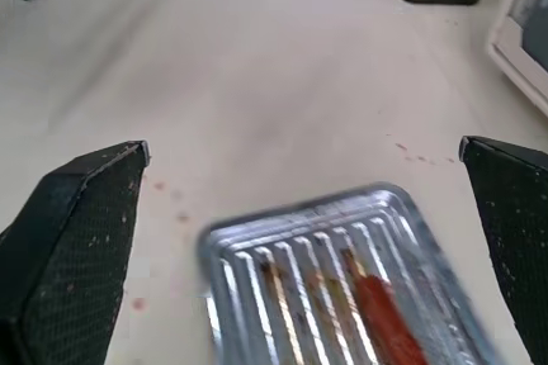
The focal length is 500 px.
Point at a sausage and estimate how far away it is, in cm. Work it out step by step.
Location: (397, 346)
Edges: (382, 359), (416, 342)
Apparent span = sqrt((416 - 382)^2 + (359 - 342)^2) = 38 px
Physical span: about 2.0 cm
Depth = focal length * physical span / apparent span = 500 * 2.0 / 38 = 26.3 cm
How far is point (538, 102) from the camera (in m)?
0.357
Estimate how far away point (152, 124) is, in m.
0.378
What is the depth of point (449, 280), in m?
0.285
